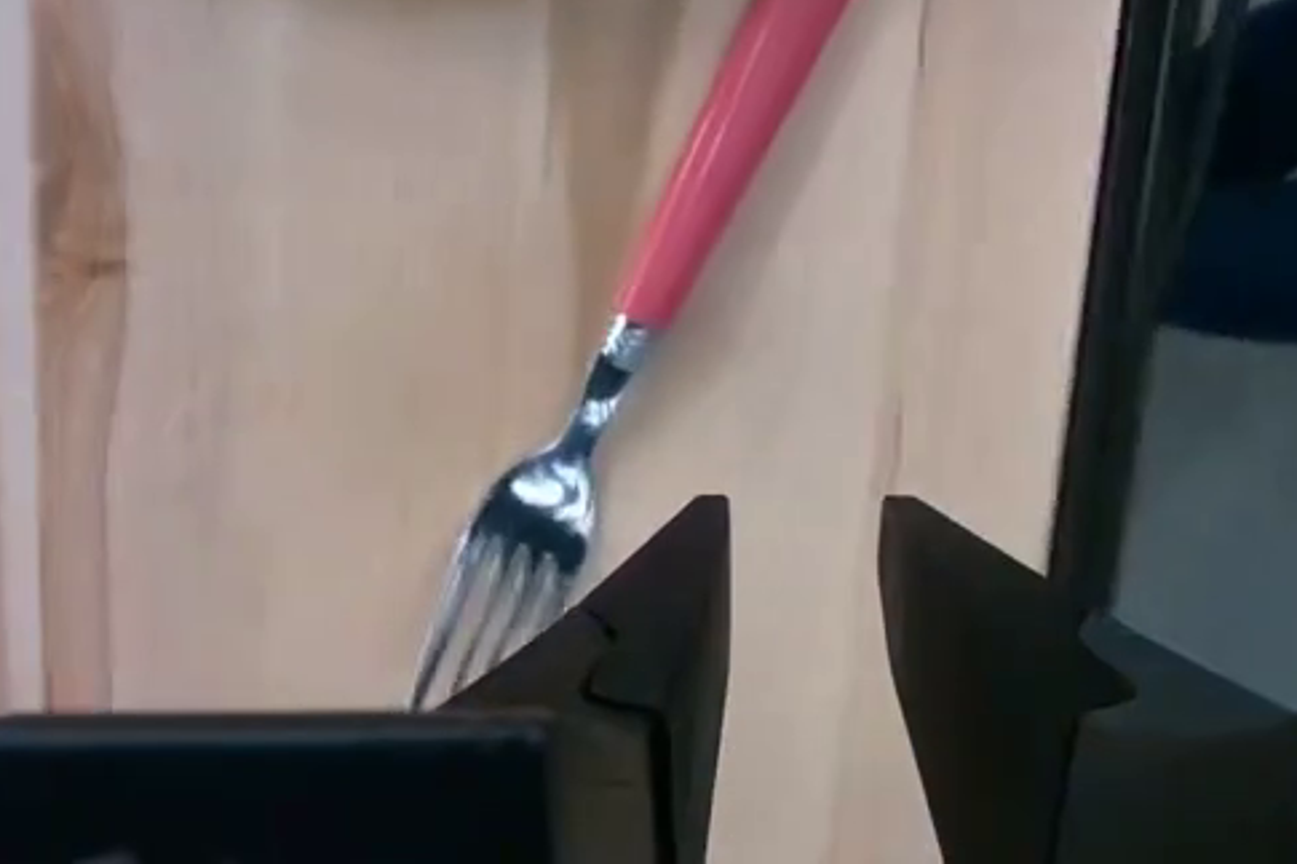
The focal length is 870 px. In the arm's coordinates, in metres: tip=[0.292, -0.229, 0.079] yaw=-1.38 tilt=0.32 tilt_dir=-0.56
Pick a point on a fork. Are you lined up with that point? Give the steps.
Fork: pixel (656, 303)
Where the gripper would land: (696, 428)
Gap right in the image ≈ -0.011 m
Gap up in the image ≈ 0.029 m
Image right, in the arm's axes = (cos(yaw), sin(yaw)) = (cos(-1.38), sin(-1.38)) = (0.190, -0.982)
Image up, in the arm's axes = (-sin(yaw), cos(yaw)) = (0.982, 0.190)
Move = gap right × image right + gap up × image up = -0.011 × (0.190, -0.982) + 0.029 × (0.982, 0.190) = (0.026, 0.016) m
Target = tip + move = (0.292, -0.229) + (0.026, 0.016) = (0.318, -0.213) m
Distance to move = √(0.026² + 0.016²) = 0.031 m
Lined up (within 0.02 m)? 0.031 ≥ 0.02, so no
